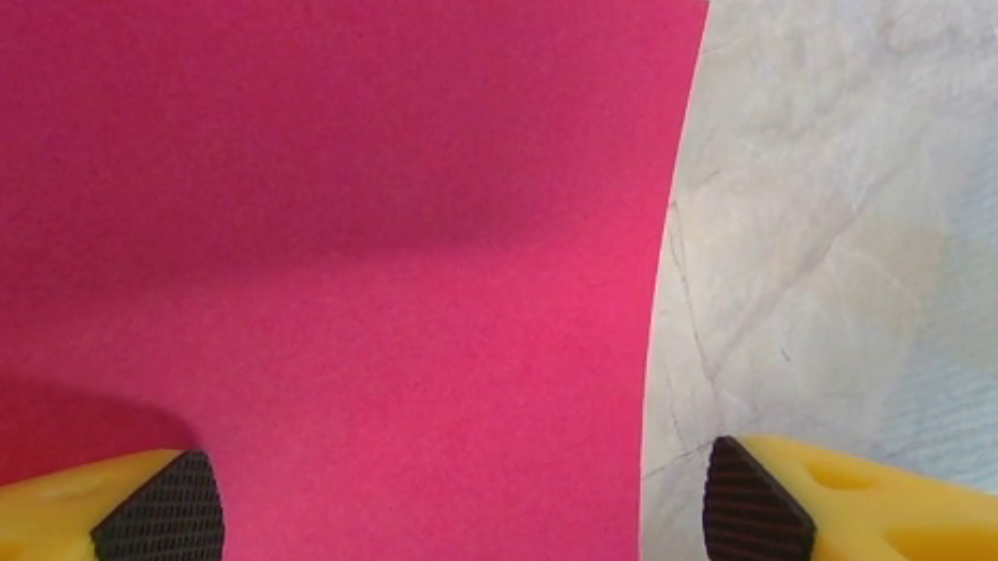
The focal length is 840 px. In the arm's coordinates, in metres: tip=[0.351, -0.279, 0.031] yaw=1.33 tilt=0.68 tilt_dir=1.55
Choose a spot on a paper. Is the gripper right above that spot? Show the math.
Paper: pixel (309, 213)
Spot straight below the gripper: (378, 421)
Offset right in the picture ≈ -0.007 m
Offset up in the picture ≈ 0.029 m
Picture right, in the arm's axes = (cos(yaw), sin(yaw)) = (cos(1.33), sin(1.33)) = (0.238, 0.971)
Picture up, in the arm's axes = (-sin(yaw), cos(yaw)) = (-0.971, 0.238)
Move = offset right × picture right + offset up × picture up = -0.007 × (0.238, 0.971) + 0.029 × (-0.971, 0.238) = (-0.030, 0.000) m
Target = tip + move = (0.351, -0.279) + (-0.030, 0.000) = (0.321, -0.279) m
Length of the move = √((-0.030)² + 0.000²) = 0.030 m
Lined up (within 0.02 m)? 0.030 ≥ 0.02, so no
